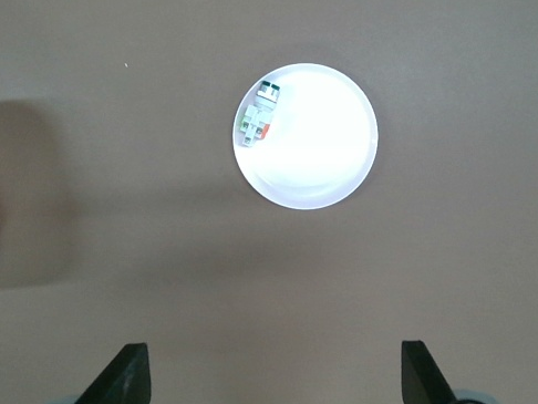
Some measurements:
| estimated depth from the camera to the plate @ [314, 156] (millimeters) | 565 |
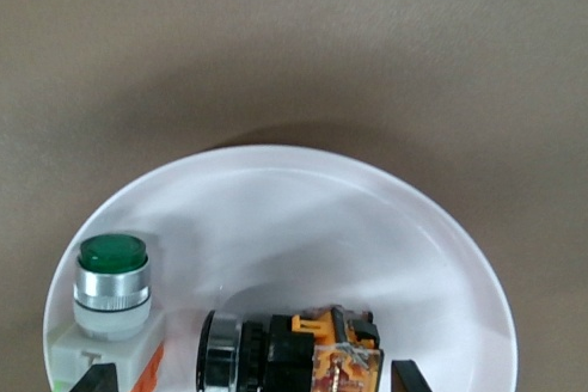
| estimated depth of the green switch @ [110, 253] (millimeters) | 167 |
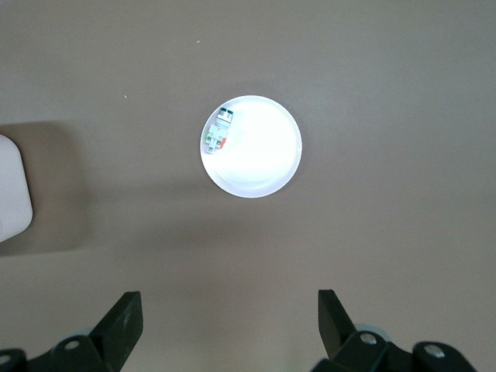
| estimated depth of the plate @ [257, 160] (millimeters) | 565 |
